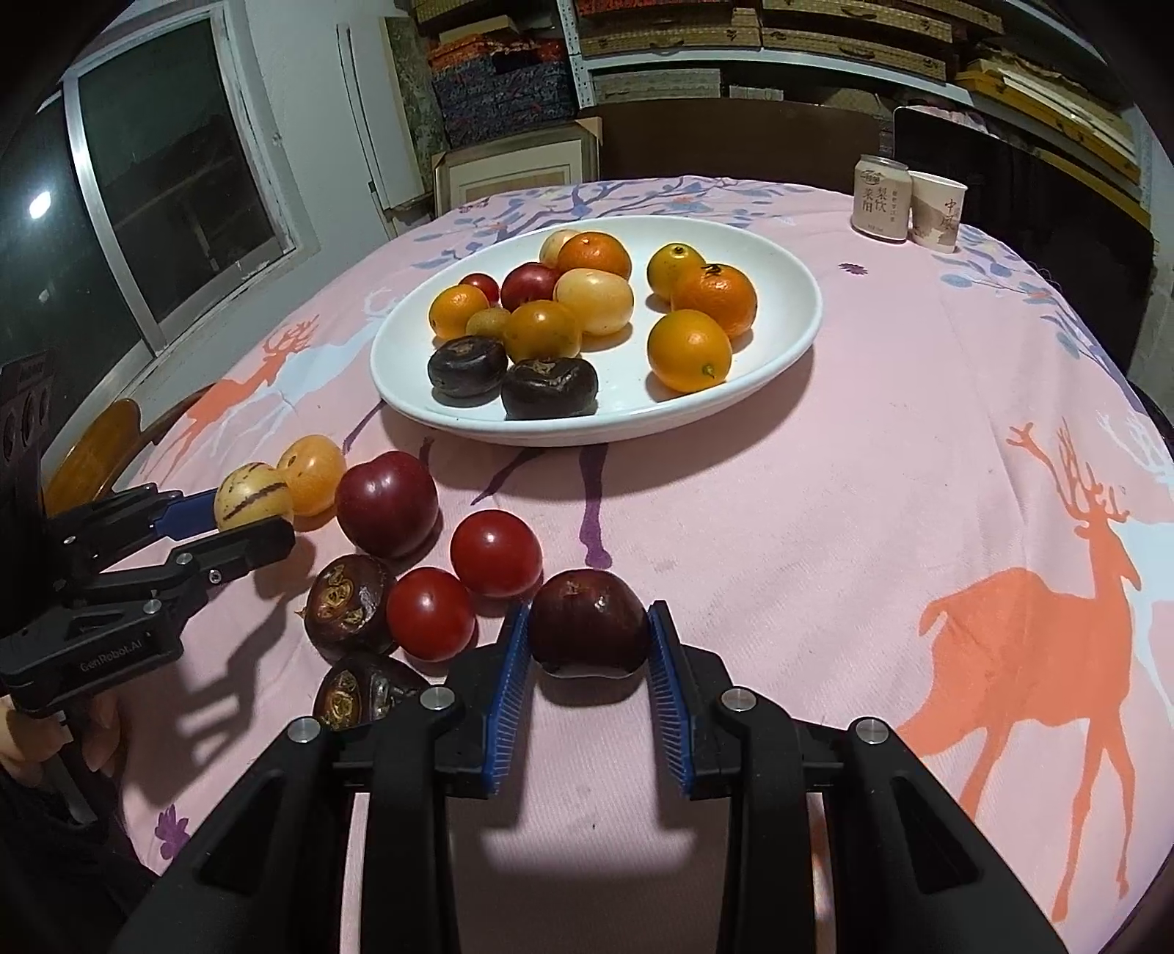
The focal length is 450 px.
- From the camera's view, does putting your hand on the left side of the striped fruit at 245,494 and pushing move the striped fruit at 245,494 toward the dark red plum?
[a] yes
[b] no
- a
- Trimming one side off the image so that the striped fruit at 245,494 stays in, which side goes, the right or left?
[a] left
[b] right
- b
